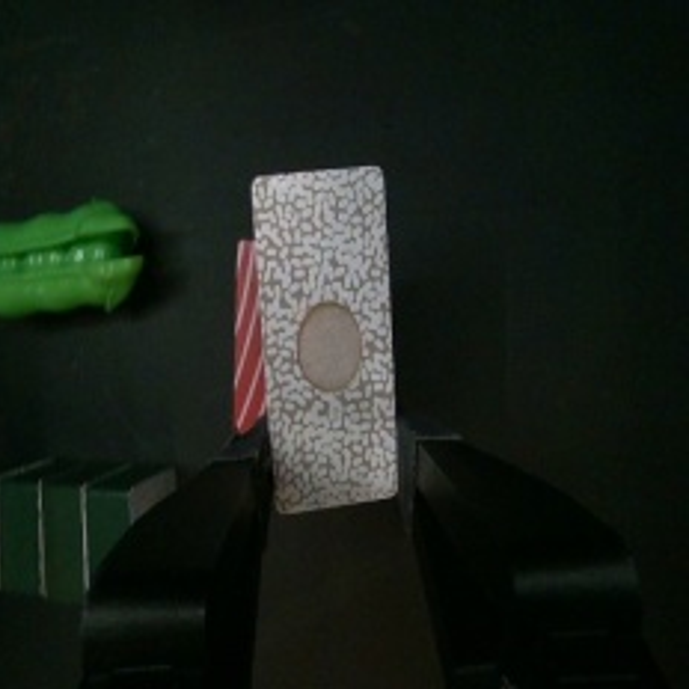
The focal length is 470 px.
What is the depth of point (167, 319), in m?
0.22
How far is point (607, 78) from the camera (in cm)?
18.2
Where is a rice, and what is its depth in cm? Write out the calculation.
Location: (325, 328)
Opposite edges: (266, 342), (390, 336)
Apparent size = √((390 - 266)² + (342 - 336)²) = 124 px
Actual size ≈ 3.4 cm
Depth = focal length · actual size / apparent size = 470 · 3.4 / 124 = 12.9 cm
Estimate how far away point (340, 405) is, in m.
0.13
